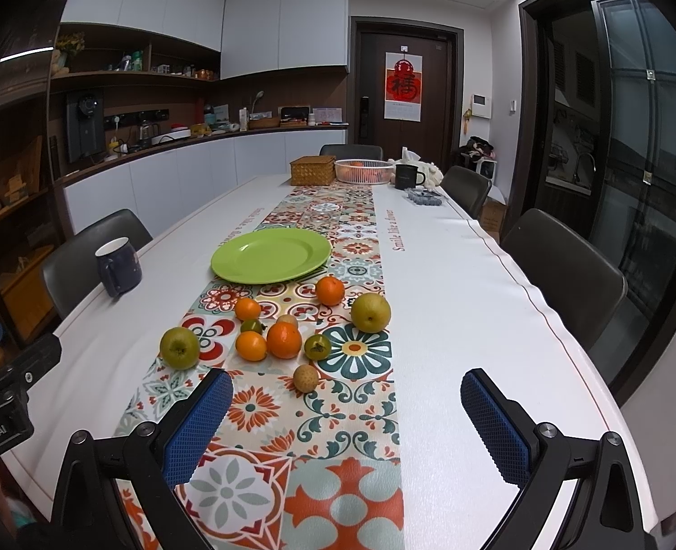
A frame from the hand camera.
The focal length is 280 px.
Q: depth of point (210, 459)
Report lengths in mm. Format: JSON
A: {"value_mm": 184}
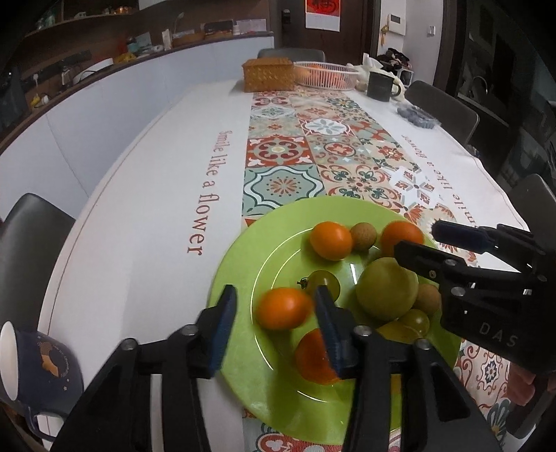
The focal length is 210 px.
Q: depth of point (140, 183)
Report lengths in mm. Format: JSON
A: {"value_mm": 279}
